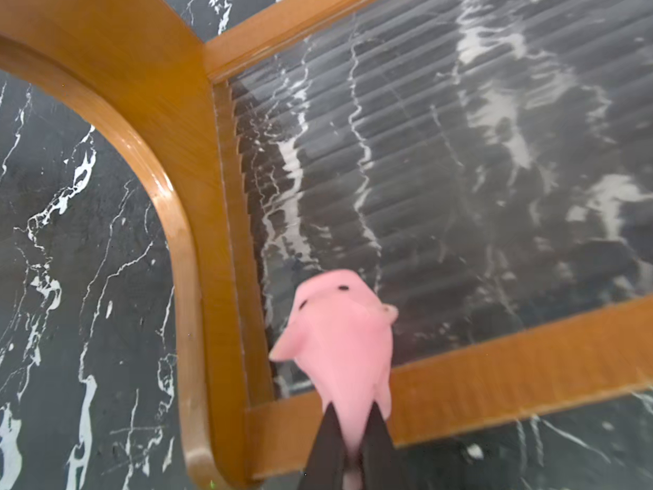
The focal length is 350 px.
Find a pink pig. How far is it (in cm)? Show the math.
Position in the image: (339, 366)
Opposite edges: (271, 350), (390, 397)
Apparent span = √((390 - 271)² + (397 - 350)²) = 128 px
Actual span ≈ 3.2 cm
Distance = focal length · actual span / apparent span = 350 · 3.2 / 128 = 8.8 cm
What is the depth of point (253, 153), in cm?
17.7
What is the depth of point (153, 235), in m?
0.19
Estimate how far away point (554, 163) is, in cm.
13.2
